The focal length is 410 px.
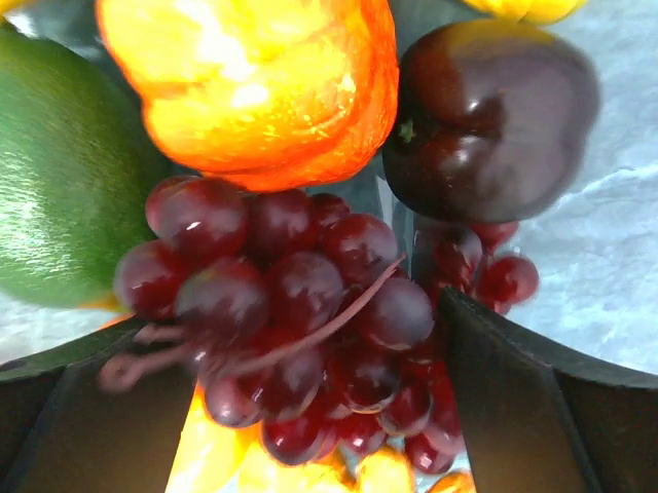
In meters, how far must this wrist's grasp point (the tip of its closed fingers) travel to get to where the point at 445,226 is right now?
0.057

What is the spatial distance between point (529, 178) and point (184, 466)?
0.158 meters

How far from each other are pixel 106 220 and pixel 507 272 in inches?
5.42

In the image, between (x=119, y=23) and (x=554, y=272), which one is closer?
(x=119, y=23)

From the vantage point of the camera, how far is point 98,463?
0.256ft

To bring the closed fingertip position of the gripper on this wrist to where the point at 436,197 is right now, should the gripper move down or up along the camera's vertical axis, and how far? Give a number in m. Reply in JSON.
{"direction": "up", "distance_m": 0.033}

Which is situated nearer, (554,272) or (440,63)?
(440,63)

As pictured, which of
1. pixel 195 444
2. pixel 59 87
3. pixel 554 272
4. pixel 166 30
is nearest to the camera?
pixel 166 30

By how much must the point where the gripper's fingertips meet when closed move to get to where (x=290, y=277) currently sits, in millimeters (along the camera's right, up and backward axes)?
(-5, 11, 56)

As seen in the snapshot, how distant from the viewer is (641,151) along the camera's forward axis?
169mm

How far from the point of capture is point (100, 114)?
112mm

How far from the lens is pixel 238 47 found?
0.225 feet

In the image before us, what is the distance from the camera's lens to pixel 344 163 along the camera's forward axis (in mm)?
91

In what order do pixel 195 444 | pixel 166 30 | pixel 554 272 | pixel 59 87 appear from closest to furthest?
pixel 166 30
pixel 59 87
pixel 195 444
pixel 554 272

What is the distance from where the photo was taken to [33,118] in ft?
0.340

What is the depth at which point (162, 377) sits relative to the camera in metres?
0.106

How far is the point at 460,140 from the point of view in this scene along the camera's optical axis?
0.112 meters

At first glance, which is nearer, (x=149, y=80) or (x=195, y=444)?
(x=149, y=80)

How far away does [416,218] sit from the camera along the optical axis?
0.580 ft

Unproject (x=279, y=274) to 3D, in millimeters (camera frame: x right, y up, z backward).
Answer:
(-13, -7, -94)

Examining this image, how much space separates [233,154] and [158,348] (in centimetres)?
5.4

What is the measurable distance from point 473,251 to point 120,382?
0.127 metres

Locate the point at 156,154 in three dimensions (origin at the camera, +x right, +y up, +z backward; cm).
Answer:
(-5.7, 2.9, -12.7)

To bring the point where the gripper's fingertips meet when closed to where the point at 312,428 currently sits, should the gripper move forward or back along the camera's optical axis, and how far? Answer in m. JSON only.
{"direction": "back", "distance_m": 0.032}

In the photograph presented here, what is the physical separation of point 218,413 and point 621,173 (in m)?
0.185

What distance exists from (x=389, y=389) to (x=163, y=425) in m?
0.061

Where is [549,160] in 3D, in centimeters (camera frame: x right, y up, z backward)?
(6.0, 2.4, -11.3)
